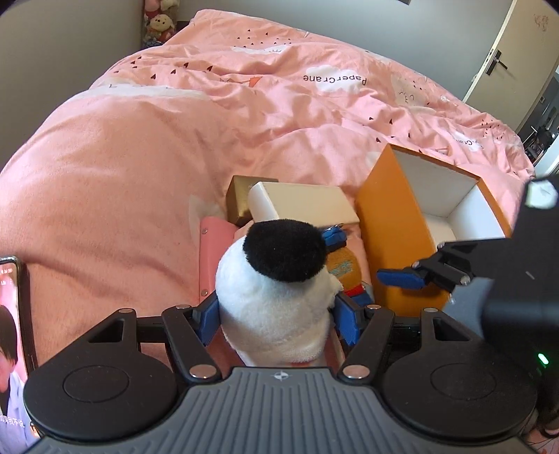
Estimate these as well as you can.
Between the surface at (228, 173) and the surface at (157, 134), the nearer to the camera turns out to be the surface at (157, 134).
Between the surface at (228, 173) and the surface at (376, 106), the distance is 17.2 inches.
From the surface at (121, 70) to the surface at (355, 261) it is 19.2 inches.
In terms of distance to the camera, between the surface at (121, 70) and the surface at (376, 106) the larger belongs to the surface at (376, 106).
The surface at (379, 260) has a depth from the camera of 12.0 inches.
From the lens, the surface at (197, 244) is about 9.2 inches away.
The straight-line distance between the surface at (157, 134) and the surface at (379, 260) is 11.1 inches.
